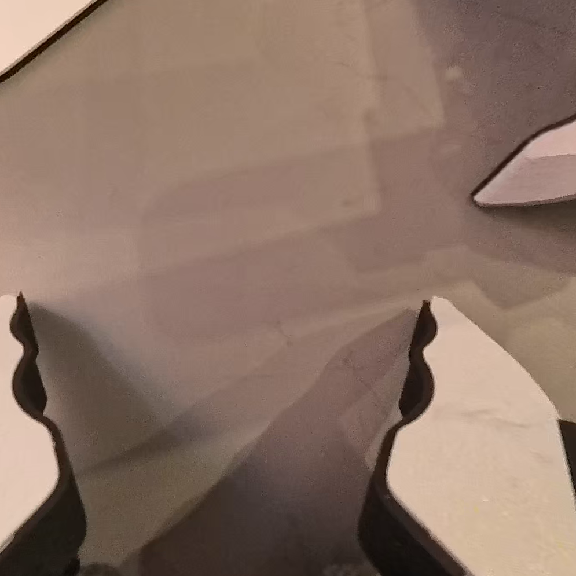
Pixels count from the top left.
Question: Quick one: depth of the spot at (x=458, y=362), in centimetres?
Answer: I'd say 10.1 centimetres.

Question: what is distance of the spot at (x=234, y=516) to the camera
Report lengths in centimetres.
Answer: Estimated at 12.5 centimetres.

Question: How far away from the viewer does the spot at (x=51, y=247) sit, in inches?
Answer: Its depth is about 5.3 inches.

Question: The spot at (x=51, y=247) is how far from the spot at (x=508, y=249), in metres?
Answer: It's about 0.139 metres.

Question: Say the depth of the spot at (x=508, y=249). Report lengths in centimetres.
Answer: The camera is 15.5 centimetres from the spot at (x=508, y=249).

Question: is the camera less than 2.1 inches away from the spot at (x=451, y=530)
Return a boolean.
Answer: false

